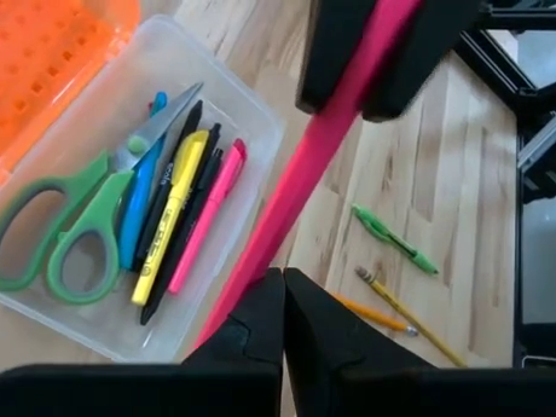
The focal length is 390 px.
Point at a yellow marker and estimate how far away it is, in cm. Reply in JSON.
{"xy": [191, 150], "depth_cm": 29.1}
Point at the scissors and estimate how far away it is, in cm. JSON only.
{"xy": [92, 189], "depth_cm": 24.7}
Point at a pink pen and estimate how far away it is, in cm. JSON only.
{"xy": [237, 155], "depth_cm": 32.0}
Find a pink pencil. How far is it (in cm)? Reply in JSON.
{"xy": [325, 131], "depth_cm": 7.3}
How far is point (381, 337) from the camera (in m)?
0.067
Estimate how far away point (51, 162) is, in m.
0.246
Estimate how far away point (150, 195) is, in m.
0.278
